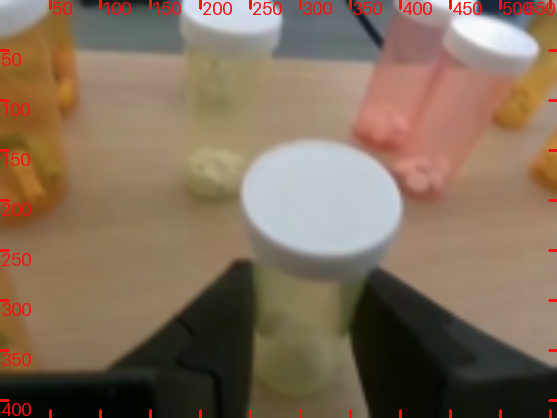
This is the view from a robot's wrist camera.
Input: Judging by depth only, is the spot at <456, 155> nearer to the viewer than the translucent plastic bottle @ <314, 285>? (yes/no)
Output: no
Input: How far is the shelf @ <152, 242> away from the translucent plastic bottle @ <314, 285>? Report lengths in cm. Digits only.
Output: 7.5
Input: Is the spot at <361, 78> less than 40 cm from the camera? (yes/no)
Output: yes
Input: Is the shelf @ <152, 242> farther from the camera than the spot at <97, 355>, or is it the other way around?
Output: shelf @ <152, 242>
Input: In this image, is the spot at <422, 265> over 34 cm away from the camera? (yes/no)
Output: no
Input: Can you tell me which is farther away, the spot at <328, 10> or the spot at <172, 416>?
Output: spot at <328, 10>
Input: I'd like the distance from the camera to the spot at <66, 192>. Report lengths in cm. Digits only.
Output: 14.5
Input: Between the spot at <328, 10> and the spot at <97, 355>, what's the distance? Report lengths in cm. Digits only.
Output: 252.0
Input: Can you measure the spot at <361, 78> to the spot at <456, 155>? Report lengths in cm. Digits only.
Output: 7.1
